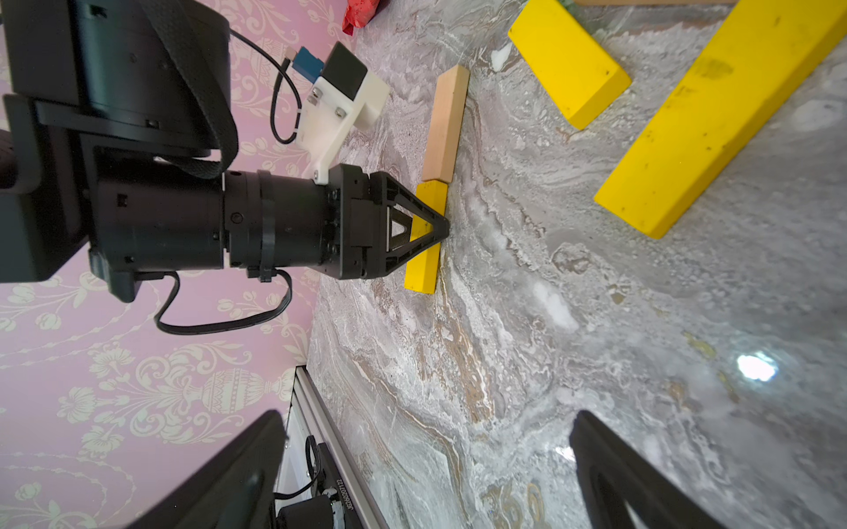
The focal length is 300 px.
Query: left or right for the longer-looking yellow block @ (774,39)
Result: Right
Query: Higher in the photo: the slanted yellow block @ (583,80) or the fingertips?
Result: The slanted yellow block @ (583,80)
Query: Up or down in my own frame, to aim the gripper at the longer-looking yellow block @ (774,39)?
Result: Up
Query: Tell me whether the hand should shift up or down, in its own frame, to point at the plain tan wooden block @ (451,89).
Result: Up
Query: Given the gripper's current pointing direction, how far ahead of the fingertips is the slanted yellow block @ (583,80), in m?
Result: 0.116 meters
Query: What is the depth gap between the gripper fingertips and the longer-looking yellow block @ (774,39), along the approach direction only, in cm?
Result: 5.8 centimeters
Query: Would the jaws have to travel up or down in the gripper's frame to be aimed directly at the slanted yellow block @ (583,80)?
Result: Up
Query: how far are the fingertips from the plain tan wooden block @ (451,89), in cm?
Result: 24.1 centimeters
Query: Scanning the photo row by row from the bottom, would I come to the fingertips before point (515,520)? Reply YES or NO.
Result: NO
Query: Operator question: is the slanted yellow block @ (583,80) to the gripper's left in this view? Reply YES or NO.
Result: NO
